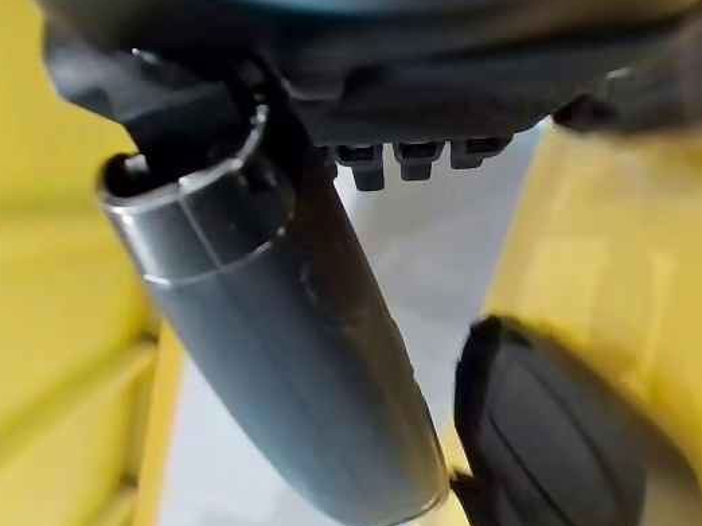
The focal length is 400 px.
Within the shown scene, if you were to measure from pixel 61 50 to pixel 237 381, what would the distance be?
53 millimetres

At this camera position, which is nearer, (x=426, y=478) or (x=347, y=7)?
(x=347, y=7)

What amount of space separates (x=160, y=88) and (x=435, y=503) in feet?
0.319

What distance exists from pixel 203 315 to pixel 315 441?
0.100ft

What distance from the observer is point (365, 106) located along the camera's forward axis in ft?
0.231

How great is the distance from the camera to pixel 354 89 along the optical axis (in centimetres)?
6.5

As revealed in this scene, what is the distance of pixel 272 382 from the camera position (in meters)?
0.067

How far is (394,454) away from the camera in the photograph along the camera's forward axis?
0.077m

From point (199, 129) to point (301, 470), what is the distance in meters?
0.061

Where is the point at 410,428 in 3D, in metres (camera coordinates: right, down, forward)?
(0.012, 0.033, 0.079)

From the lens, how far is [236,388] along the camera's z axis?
69 millimetres

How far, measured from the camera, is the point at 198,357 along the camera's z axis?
0.069 meters

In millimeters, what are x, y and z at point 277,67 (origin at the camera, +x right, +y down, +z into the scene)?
(-10, -27, 60)

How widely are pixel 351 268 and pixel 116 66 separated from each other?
43 millimetres

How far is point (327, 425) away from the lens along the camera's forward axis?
0.232ft

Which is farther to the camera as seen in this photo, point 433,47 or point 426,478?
point 426,478

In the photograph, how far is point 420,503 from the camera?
0.086 m

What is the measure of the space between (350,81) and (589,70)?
0.038 meters

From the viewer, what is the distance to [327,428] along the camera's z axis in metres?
0.071

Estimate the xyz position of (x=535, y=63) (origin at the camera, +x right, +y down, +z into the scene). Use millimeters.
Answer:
(28, -30, 62)
